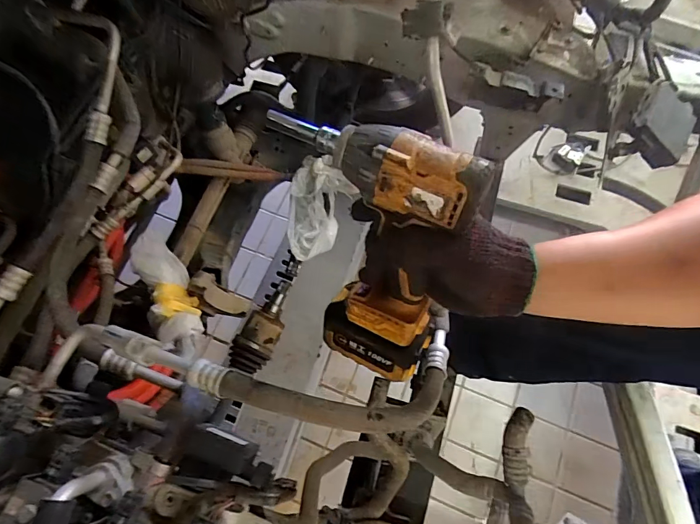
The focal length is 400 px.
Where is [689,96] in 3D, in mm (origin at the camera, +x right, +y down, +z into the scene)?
(578, -283, 686)

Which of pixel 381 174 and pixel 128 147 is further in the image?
pixel 128 147

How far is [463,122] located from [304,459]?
1.311m

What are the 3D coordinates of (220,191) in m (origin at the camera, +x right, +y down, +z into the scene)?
(-0.293, -0.159, 0.900)

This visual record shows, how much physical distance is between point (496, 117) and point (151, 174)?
688mm

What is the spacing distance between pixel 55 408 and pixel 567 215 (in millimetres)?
1411

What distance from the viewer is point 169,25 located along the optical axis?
63.1 cm

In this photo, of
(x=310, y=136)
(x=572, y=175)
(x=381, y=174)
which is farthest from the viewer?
(x=572, y=175)

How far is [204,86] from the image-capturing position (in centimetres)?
76.3

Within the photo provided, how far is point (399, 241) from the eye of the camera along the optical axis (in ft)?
1.121

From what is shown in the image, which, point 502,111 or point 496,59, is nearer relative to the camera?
point 496,59

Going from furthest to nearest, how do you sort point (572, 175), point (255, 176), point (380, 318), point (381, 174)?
point (572, 175)
point (255, 176)
point (380, 318)
point (381, 174)

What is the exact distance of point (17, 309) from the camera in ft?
1.491

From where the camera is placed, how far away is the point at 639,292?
317 mm

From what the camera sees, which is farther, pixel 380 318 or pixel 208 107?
pixel 208 107

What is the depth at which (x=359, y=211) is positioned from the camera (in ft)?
1.234

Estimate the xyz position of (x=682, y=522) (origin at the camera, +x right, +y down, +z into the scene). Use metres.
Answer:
(0.395, 0.310, 0.477)

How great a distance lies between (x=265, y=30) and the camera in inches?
32.38

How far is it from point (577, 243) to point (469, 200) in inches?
4.57

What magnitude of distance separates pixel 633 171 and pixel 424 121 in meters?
0.736

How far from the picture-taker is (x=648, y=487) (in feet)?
1.680

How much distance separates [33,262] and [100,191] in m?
0.110

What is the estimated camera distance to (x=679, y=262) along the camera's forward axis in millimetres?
305
